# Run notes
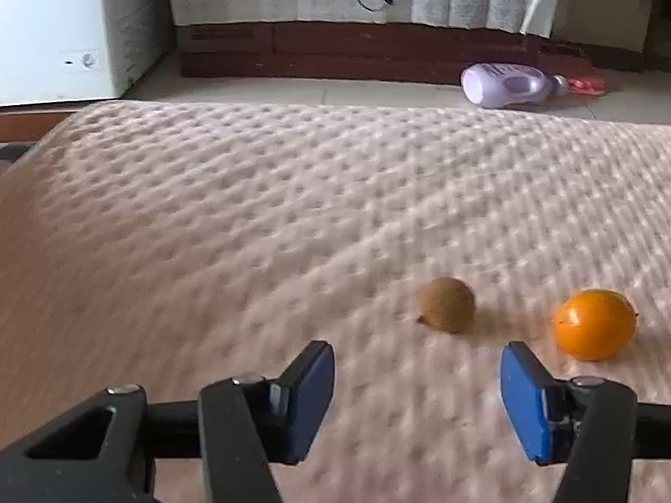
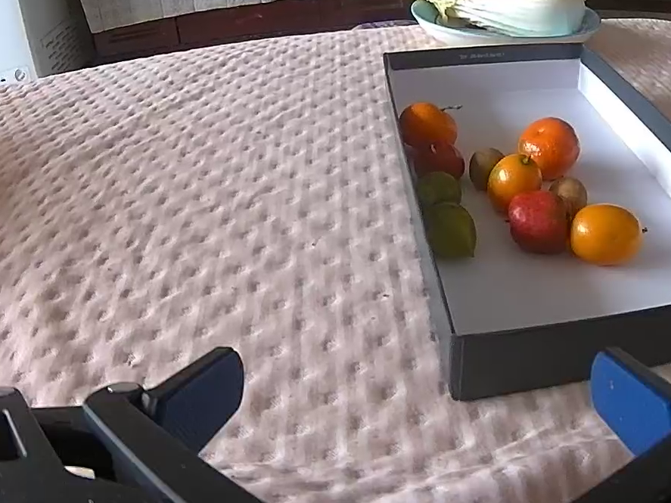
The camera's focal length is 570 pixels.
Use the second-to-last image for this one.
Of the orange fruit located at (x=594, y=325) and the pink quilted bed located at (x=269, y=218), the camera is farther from the pink quilted bed.
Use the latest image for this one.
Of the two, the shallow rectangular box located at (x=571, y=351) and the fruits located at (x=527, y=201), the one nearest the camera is the shallow rectangular box.
